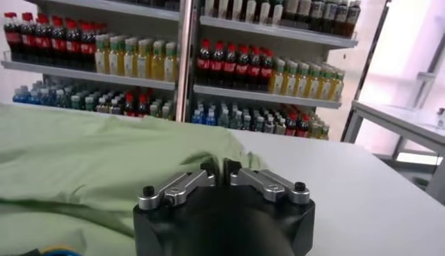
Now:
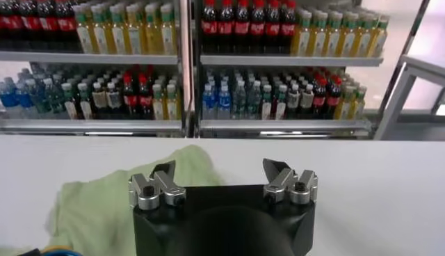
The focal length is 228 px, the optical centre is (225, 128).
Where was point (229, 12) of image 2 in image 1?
[220, 54]
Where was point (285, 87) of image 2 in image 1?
[262, 118]
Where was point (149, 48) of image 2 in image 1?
[152, 75]
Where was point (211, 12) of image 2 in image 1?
[206, 52]
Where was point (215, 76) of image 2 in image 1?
[204, 104]
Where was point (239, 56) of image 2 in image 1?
[225, 88]
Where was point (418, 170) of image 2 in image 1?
[318, 151]
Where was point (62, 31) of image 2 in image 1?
[82, 53]
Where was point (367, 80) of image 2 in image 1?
[333, 121]
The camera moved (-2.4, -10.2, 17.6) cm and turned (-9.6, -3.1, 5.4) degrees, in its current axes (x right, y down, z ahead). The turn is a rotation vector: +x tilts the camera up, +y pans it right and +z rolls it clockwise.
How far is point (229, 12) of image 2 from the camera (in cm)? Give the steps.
In image 1: (220, 54)
Lens distortion: small
Without the rotation = (220, 54) rotated by (9.6, 3.1, -5.4) degrees = (223, 9)
Disparity in x = 223 - 229 = -6 px, too small to triangulate
Estimated depth ~ 101.0 cm
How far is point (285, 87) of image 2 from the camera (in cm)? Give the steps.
In image 1: (262, 118)
Lens distortion: small
Without the rotation = (262, 118) rotated by (9.6, 3.1, -5.4) degrees = (273, 75)
Disparity in x = 273 - 285 = -12 px
Pixels from centre = 273 - 225 = 48 px
Depth = (focal length * move right - pixels from centre * move ahead) / disparity = (228 * (-2.4) - 48 * 17.6) / (-12) = (-547.2 - 844.8) / (-12) = -1392 / (-12) = 116.0 cm
